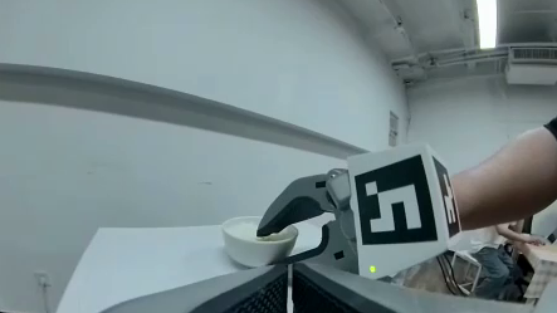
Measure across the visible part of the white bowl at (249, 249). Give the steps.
Real span ~ 8.2 cm
Edge pixels: (224, 241), (294, 241)
Apparent span = 294 - 224 = 70 px
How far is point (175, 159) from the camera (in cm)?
101.5
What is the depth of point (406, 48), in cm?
225.9
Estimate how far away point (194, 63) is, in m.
0.897
